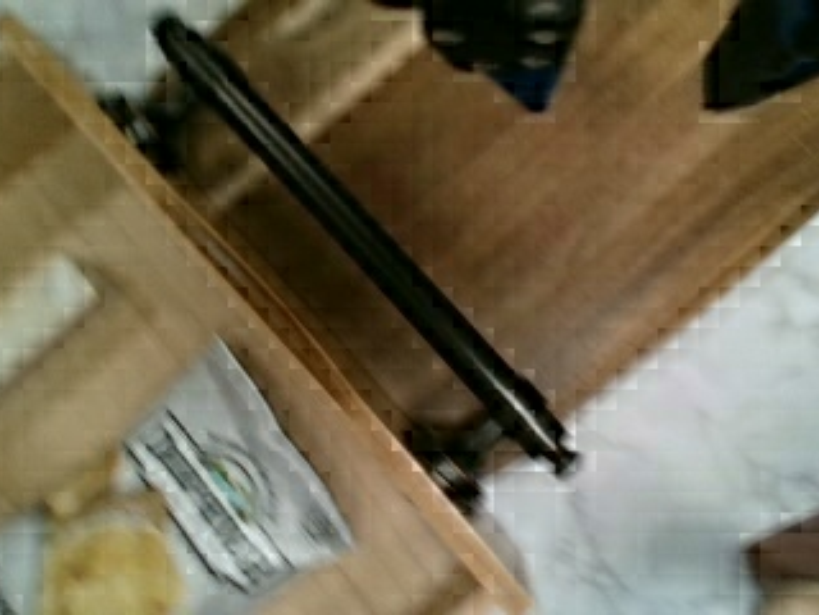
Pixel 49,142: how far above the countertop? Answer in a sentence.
Measured up from the countertop, pixel 49,142 is at 2.6 cm.
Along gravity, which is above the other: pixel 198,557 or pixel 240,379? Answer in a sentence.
The one that's higher is pixel 198,557.
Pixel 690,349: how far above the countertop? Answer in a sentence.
Pixel 690,349 is 0.0 cm above the countertop.
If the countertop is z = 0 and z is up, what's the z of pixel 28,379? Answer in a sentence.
Measured up from the countertop, pixel 28,379 is at 1.9 cm.
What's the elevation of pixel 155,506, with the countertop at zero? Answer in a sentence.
Relative to the countertop, the height of pixel 155,506 is 5.3 cm.
